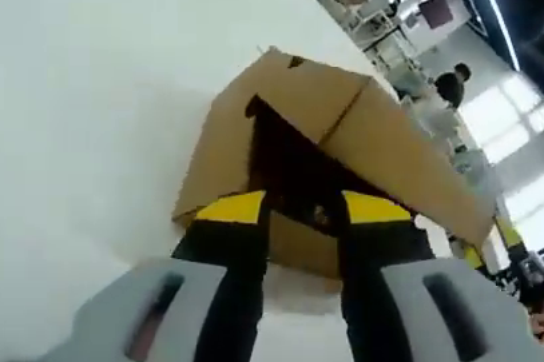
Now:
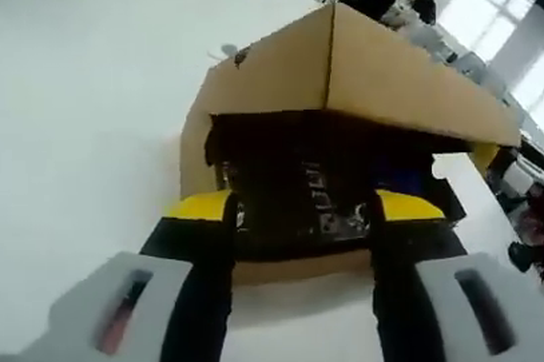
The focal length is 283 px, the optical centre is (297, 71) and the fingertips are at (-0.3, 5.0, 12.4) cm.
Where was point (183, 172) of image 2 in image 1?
[205, 133]
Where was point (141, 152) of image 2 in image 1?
[174, 95]
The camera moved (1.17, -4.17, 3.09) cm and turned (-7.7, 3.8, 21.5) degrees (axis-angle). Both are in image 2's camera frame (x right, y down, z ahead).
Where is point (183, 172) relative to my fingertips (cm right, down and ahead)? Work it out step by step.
Match in image 1: (205, 133)
Lens distortion: too large to triangulate
Depth by eye ~ 21.8 cm
Right of the camera ~ -9.8 cm
Down from the camera ~ 8.7 cm
From the fingertips = (right, down, depth) - fingertips = (-9.8, 8.7, 21.8) - (-0.3, 5.0, 12.4) = (-9.5, 3.7, 9.4) cm
Between the fingers? no
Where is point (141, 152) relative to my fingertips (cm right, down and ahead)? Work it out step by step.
Match in image 1: (174, 95)
Lens distortion: too large to triangulate
Depth by eye ~ 22.4 cm
Right of the camera ~ -14.5 cm
Down from the camera ~ 7.5 cm
From the fingertips = (right, down, depth) - fingertips = (-14.5, 7.5, 22.4) - (-0.3, 5.0, 12.4) = (-14.2, 2.5, 10.0) cm
Between the fingers? no
